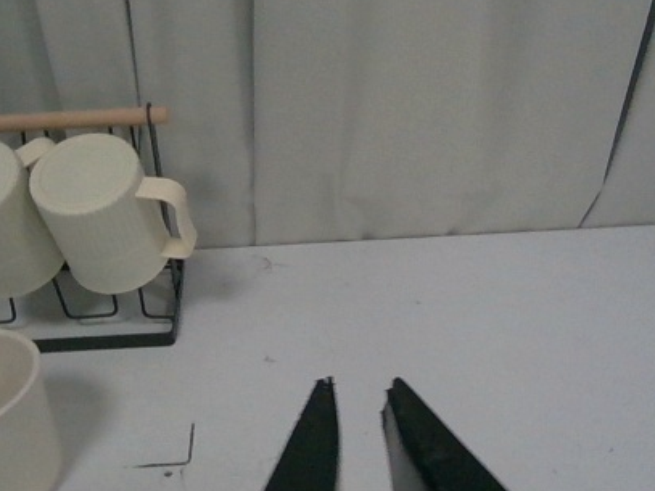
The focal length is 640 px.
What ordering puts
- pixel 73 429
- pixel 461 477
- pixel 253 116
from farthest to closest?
1. pixel 253 116
2. pixel 73 429
3. pixel 461 477

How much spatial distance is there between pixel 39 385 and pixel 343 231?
1.197ft

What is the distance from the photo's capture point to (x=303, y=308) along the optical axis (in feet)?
1.894

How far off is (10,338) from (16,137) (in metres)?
0.181

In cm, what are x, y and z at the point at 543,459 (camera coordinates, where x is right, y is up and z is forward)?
(14.4, -14.4, 43.9)

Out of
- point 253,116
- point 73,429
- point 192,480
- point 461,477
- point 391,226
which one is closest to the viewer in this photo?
point 461,477

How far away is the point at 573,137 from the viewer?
2.036 ft

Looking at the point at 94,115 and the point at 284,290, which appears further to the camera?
the point at 284,290

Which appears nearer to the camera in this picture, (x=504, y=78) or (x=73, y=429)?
(x=73, y=429)

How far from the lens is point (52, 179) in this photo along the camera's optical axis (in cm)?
42.1

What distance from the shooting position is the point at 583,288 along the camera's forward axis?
24.15 inches

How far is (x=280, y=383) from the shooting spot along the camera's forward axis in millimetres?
493

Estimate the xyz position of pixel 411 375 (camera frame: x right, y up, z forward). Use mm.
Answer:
(65, -102, 508)

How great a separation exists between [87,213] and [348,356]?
23.5 centimetres

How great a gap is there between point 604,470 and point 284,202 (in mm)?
352

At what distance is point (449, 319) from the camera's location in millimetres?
570

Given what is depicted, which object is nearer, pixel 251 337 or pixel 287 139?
pixel 251 337

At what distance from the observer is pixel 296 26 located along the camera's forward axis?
515 millimetres

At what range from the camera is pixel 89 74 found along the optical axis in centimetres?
51.1

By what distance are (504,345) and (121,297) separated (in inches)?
13.08

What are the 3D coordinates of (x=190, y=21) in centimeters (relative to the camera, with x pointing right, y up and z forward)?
(-10.9, 17.8, 50.2)

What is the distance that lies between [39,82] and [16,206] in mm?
156

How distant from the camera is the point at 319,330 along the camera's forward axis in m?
0.551
